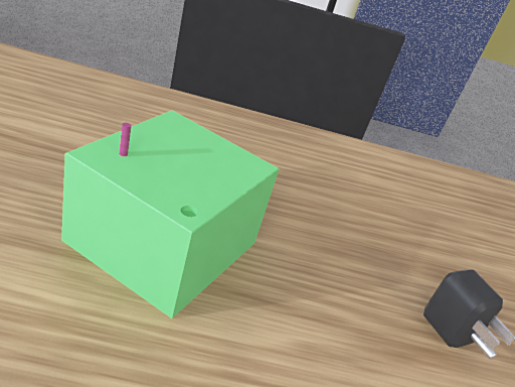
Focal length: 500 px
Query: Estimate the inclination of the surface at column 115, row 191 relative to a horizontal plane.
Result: Roughly 89 deg.
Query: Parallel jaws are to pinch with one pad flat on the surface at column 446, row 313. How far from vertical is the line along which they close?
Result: Roughly 90 deg.
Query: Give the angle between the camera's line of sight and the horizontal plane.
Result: Roughly 34 deg.
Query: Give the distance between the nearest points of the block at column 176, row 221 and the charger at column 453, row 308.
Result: Roughly 10.8 cm.
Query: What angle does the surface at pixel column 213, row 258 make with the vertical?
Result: Roughly 0 deg.
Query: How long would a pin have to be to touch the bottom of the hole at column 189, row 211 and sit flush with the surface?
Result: Roughly 0.3 cm.
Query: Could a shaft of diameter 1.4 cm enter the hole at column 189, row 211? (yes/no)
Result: No.
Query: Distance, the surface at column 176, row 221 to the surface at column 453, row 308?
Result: Roughly 16.0 cm.
